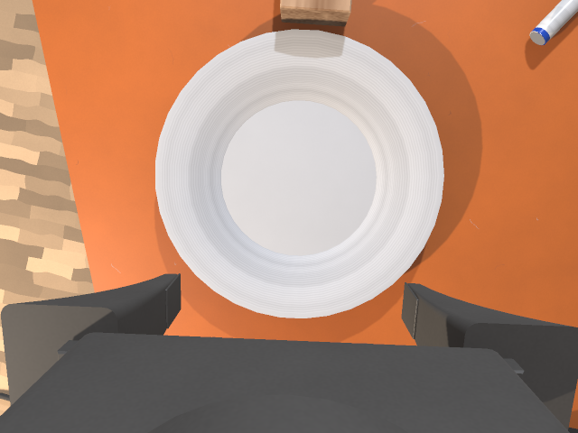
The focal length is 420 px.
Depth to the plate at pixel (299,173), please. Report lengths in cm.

25.3 cm

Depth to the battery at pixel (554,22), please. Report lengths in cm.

23.1 cm

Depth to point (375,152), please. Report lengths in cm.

24.9 cm

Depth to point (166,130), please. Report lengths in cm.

23.8 cm

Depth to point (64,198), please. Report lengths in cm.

26.2 cm

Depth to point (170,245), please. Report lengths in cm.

26.6 cm

